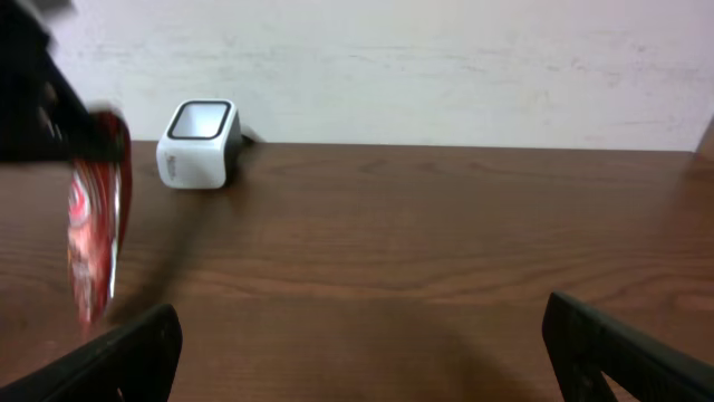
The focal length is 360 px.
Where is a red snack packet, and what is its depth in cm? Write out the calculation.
Position in the image: (100, 190)
Edges: (82, 322), (111, 113)
Apparent size = sqrt((111 - 82)^2 + (322 - 113)^2) = 211 px
Physical size ≈ 15.9 cm
Depth = focal length * physical size / apparent size = 360 * 15.9 / 211 = 27.1 cm
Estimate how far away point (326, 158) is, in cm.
56.2
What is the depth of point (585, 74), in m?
0.54
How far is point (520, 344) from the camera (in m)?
0.28
